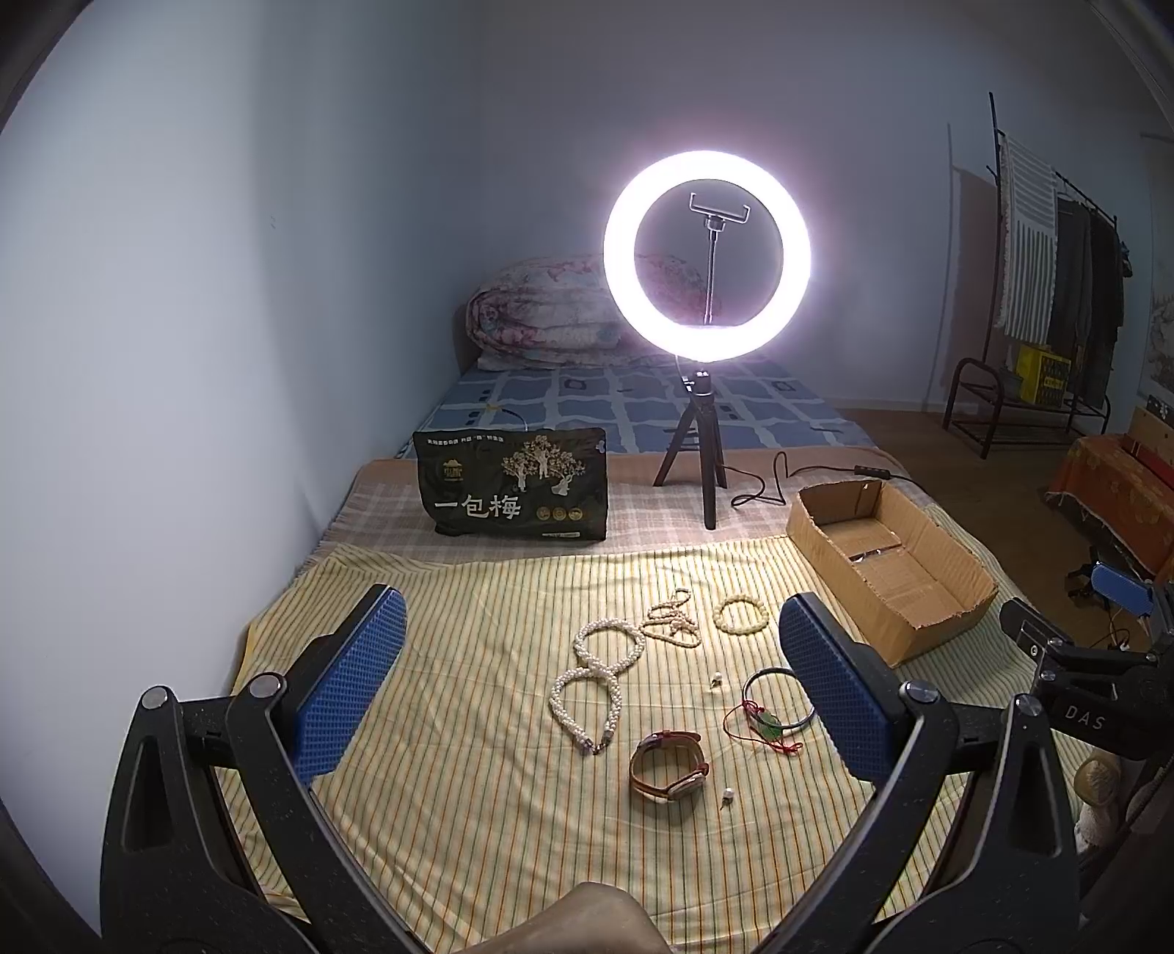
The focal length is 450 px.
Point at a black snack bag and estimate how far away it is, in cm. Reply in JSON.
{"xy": [483, 481], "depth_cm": 54.7}
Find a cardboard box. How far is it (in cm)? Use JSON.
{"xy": [902, 577], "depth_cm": 45.1}
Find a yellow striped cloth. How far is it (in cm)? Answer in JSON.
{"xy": [470, 809], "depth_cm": 26.0}
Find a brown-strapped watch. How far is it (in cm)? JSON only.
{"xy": [662, 740], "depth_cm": 30.4}
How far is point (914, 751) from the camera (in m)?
0.047
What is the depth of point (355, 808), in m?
0.242
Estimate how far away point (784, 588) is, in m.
0.466
